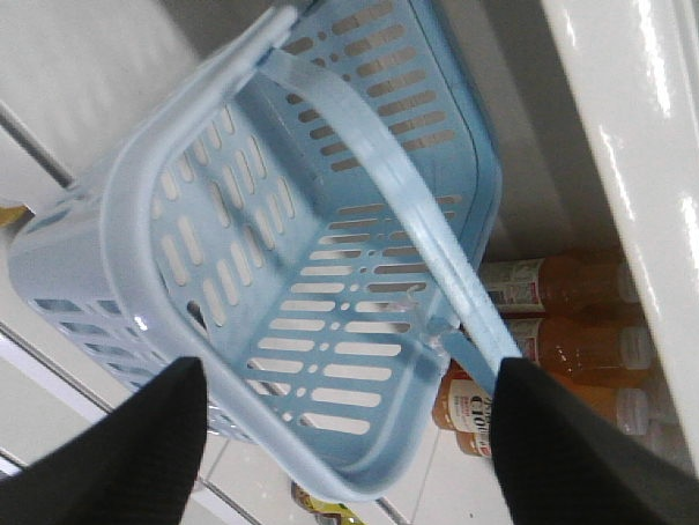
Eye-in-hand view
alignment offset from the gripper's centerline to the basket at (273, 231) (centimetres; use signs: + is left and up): [6, -8]
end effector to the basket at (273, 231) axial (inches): 13
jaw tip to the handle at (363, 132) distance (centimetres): 9
